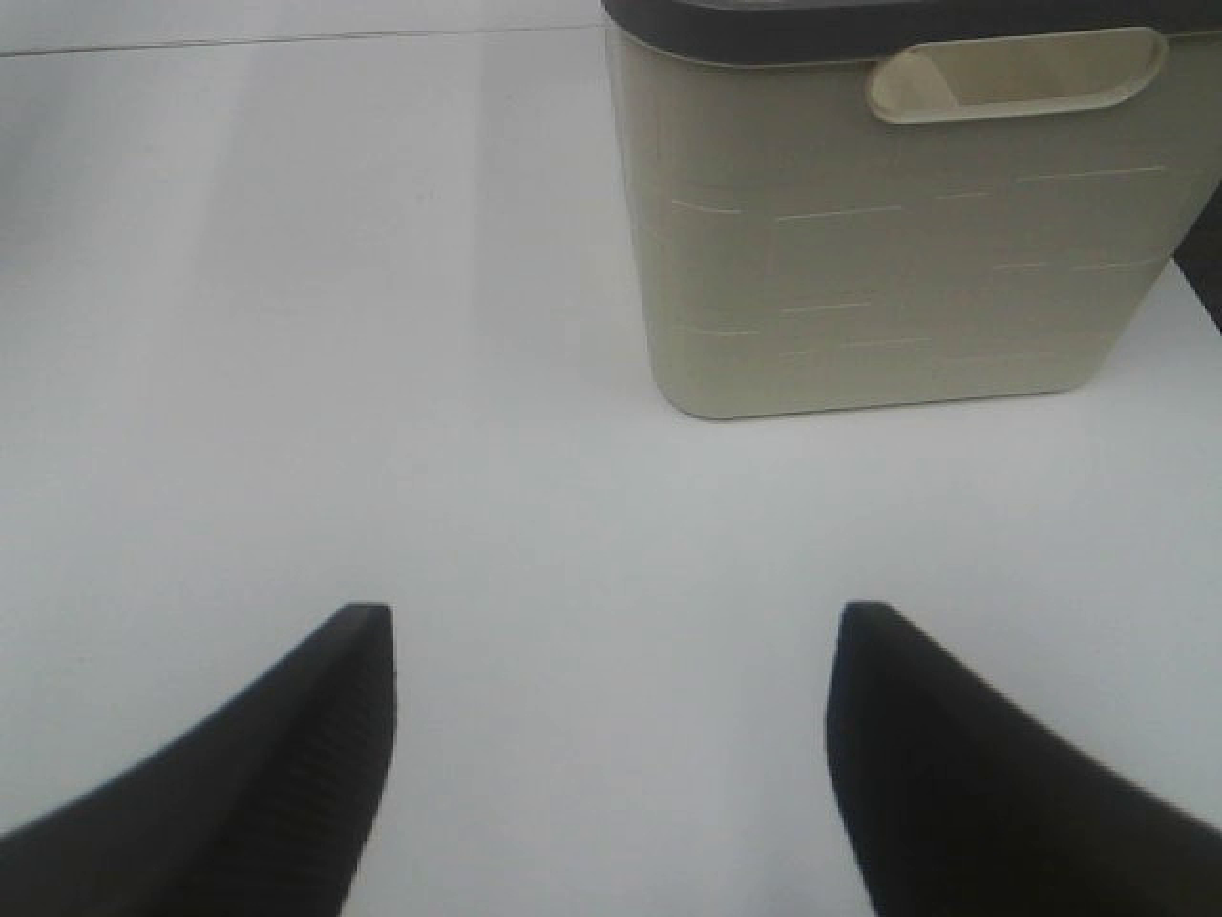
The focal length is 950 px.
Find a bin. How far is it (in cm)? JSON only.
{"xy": [900, 266], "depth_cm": 36.0}
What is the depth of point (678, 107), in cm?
30.6
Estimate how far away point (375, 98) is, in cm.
62.0
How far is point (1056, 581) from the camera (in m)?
0.391
